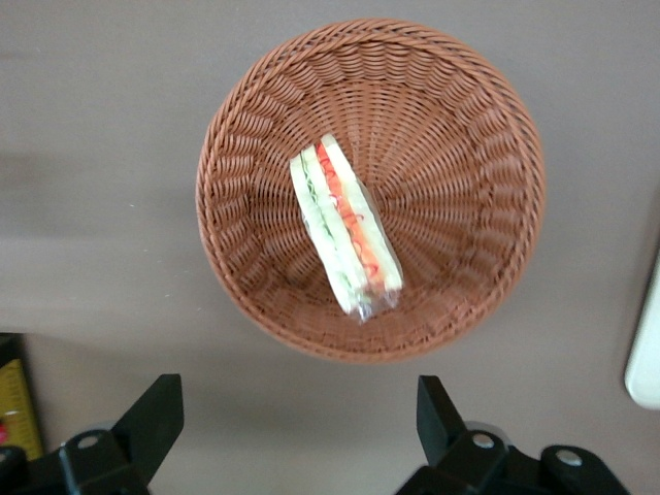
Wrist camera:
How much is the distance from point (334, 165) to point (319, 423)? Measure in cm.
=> Just about 31.0 cm.
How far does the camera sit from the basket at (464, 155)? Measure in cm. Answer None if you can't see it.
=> Around 36.4 cm.
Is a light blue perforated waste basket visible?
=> No
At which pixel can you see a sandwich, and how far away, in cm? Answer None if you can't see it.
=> (345, 232), 30.0 cm
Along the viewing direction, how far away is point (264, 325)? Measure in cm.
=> 37.5 cm.
